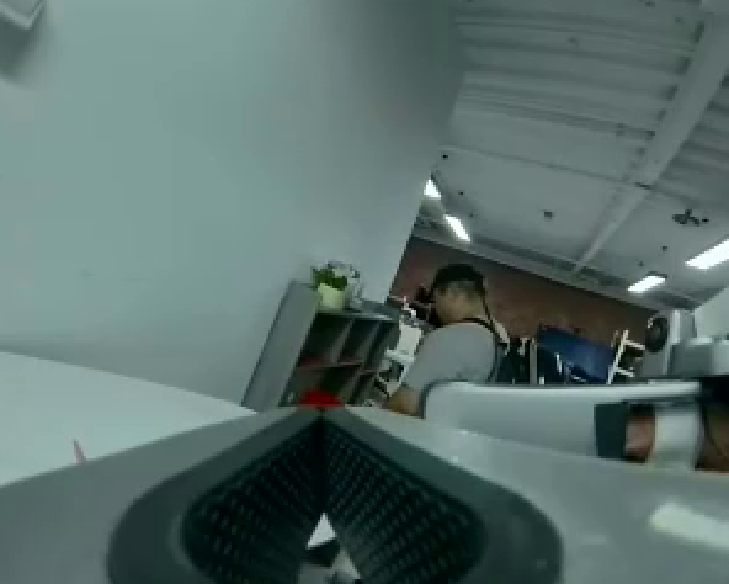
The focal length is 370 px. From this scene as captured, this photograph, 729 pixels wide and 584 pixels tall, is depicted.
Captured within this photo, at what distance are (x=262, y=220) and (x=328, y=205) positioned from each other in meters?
0.334

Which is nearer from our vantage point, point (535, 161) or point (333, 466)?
point (333, 466)

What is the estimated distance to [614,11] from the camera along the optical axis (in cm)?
123.3

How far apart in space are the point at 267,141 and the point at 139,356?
25.34 inches

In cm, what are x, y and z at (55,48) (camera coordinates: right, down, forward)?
(-49.7, -38.1, 39.2)

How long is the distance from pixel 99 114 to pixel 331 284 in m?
0.926

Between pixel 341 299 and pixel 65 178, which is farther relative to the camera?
pixel 341 299

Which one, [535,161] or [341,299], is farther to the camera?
[535,161]

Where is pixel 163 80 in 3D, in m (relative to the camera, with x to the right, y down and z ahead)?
(-0.394, -0.413, 0.588)

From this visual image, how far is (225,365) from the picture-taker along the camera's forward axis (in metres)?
1.110

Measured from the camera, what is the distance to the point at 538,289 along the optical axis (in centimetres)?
502.7

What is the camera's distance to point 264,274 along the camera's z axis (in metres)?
1.113

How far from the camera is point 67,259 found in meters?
0.569

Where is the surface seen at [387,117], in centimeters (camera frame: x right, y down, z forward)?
(11.0, -71.6, 142.2)

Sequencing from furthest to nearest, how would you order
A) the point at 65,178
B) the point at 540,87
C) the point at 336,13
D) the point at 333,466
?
1. the point at 540,87
2. the point at 336,13
3. the point at 65,178
4. the point at 333,466

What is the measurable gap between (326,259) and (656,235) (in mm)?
3840

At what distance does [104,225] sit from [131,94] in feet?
0.863

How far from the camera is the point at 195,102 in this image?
674 millimetres

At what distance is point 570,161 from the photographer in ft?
9.000

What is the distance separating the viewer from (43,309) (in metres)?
0.556

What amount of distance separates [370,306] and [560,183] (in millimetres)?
2639

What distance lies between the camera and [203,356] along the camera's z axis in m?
1.007

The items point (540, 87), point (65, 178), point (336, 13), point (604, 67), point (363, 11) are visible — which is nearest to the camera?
point (65, 178)
